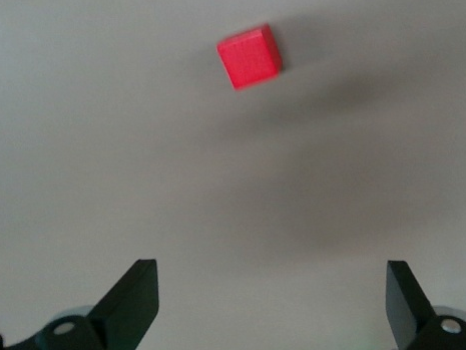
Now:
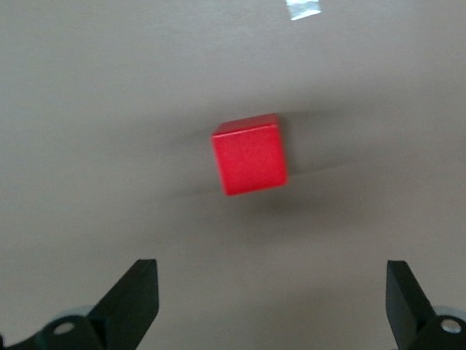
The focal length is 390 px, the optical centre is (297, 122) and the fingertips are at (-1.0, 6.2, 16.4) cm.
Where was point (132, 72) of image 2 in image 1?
[151, 6]
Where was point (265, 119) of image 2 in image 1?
[257, 29]
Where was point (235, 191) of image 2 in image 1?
[240, 85]
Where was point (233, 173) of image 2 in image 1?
[236, 73]
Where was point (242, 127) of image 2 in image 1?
[239, 37]
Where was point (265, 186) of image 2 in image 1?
[261, 78]
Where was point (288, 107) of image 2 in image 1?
[277, 17]
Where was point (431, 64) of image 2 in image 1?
out of view
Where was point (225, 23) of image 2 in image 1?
out of view
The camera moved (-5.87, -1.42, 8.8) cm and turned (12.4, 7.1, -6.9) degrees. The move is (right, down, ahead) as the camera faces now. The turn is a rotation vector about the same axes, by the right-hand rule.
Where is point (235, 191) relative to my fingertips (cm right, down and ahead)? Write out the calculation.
Same point in image 1: (240, 85)
Lens distortion: small
Corrected for the turn = (240, 85) rotated by (-12.4, -7.1, 6.9) degrees = (189, 160)
Shift in x = 189 - 235 = -46 px
Pixels from centre = 189 - 297 = -108 px
Depth = (focal length * move right - pixels from centre * move ahead) / shift = (390 * (-5.87) - (-108) * 8.8) / (-46) = (-2289.3 - (-950.4)) / (-46) = -1338.9 / (-46) = 29.1 cm
Right of the camera = (x - centre x) * depth / focal length = (235 - 297) * 29.1 / 390 = -4.6 cm
Down from the camera = (y - centre y) * depth / focal length = (191 - 122) * 29.1 / 390 = 5.1 cm
Offset = (right, down, depth) - fingertips = (-4.6, 5.1, 29.1) - (-1.0, 6.2, 16.4) = (-3.6, -1.1, 12.7) cm
Between the fingers? no
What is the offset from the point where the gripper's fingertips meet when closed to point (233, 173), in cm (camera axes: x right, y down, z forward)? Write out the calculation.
Same point in image 1: (236, 73)
Lens distortion: small
Corrected for the turn = (236, 73) rotated by (-12.4, -7.1, 6.9) degrees = (187, 147)
Shift in x = 187 - 233 = -46 px
Pixels from centre = 187 - 297 = -110 px
Depth = (focal length * move right - pixels from centre * move ahead) / shift = (390 * (-5.87) - (-110) * 8.8) / (-46) = (-2289.3 - (-968)) / (-46) = -1321.3 / (-46) = 28.7 cm
Right of the camera = (x - centre x) * depth / focal length = (233 - 297) * 28.7 / 390 = -4.7 cm
Down from the camera = (y - centre y) * depth / focal length = (173 - 122) * 28.7 / 390 = 3.8 cm
Offset = (right, down, depth) - fingertips = (-4.7, 3.8, 28.7) - (-1.0, 6.2, 16.4) = (-3.7, -2.4, 12.3) cm
Between the fingers? no
